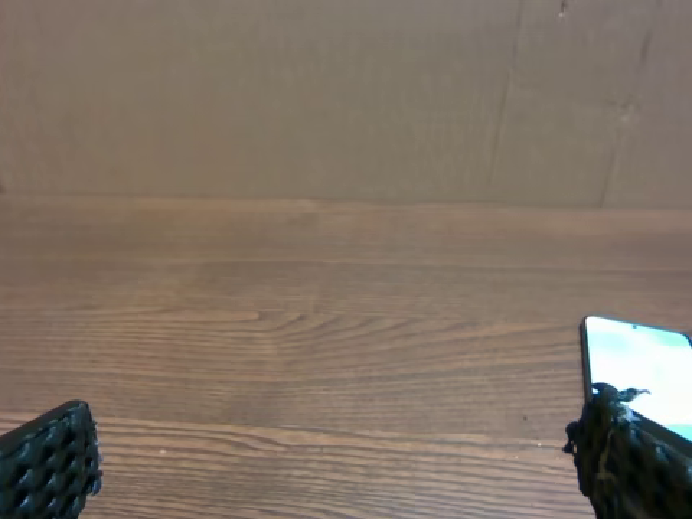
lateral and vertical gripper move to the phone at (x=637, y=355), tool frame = right: 23.3 centimeters; down: 14.2 centimeters
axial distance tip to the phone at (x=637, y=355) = 20.8 centimeters
